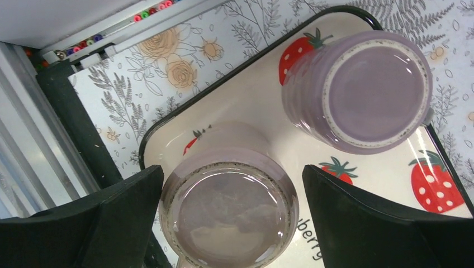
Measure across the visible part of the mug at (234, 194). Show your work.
True span ≈ 7.0 cm
Edges: (162, 194), (296, 194)
Apparent span = 296 - 162 = 134 px
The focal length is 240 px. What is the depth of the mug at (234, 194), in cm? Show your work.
Distance = focal length * true span / apparent span = 240 * 7.0 / 134 = 12.5 cm
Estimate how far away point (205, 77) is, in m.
0.238
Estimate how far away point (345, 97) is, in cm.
15.4
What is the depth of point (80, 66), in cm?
25.6
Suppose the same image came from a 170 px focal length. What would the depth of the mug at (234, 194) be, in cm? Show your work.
Distance = focal length * true span / apparent span = 170 * 7.0 / 134 = 8.9 cm
